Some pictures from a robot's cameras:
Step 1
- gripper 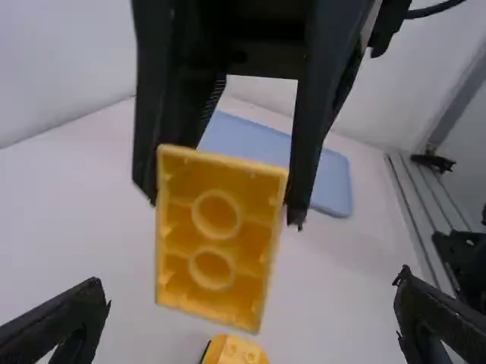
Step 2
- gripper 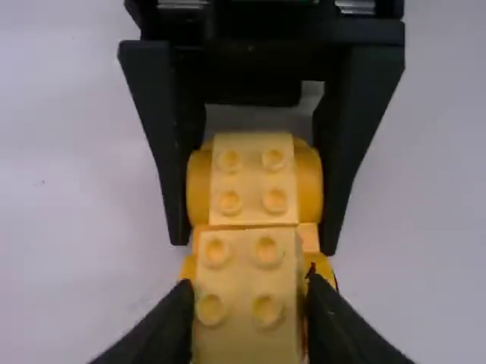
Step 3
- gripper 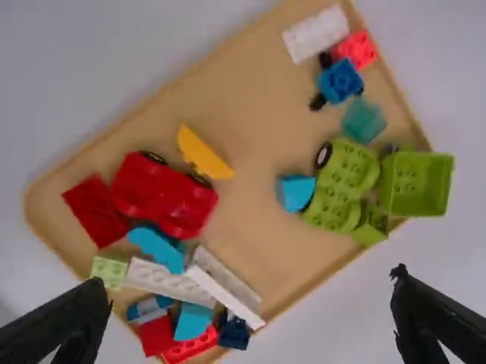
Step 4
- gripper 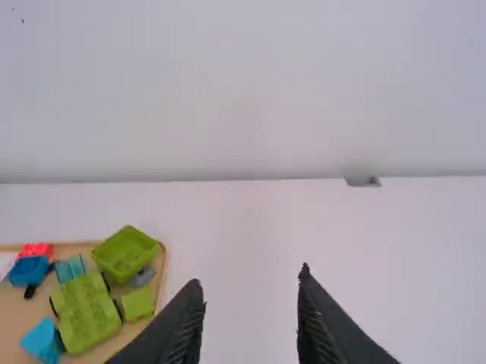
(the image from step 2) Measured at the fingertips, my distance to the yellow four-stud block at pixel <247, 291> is 11 mm.
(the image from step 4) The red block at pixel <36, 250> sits 435 mm from the gripper's fingertips.
